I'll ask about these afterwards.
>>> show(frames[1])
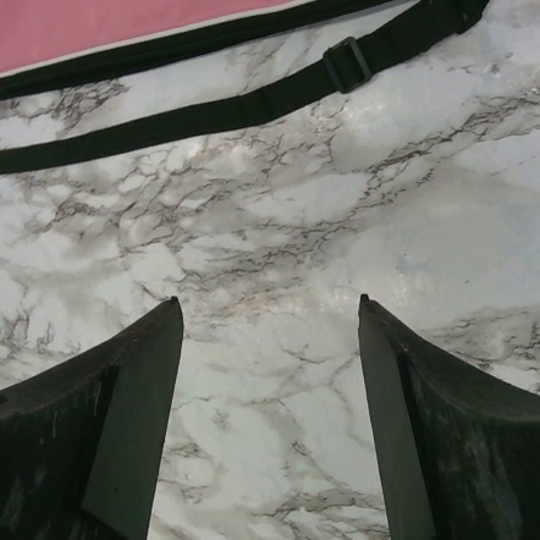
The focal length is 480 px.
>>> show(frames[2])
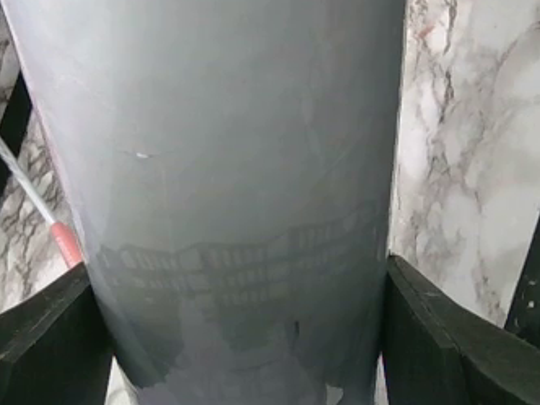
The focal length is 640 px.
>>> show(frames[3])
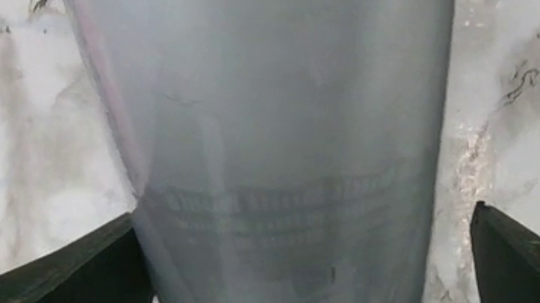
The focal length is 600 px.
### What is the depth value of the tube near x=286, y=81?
10.3 cm.

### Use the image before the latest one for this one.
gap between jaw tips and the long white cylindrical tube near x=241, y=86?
The gap is 7.4 cm.

